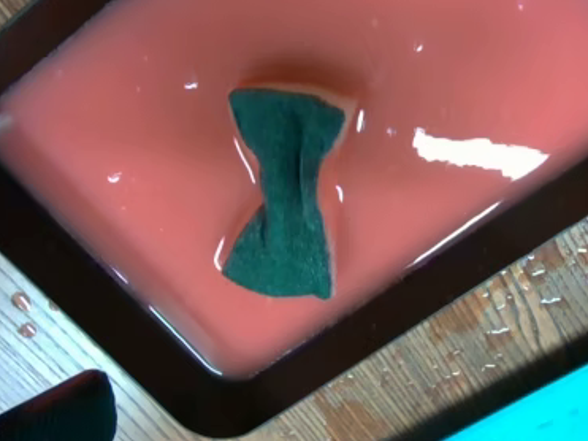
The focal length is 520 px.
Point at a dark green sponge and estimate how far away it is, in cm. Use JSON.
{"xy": [290, 122], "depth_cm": 20.2}
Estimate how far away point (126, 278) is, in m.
0.246
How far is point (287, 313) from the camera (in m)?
0.257
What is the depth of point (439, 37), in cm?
21.7
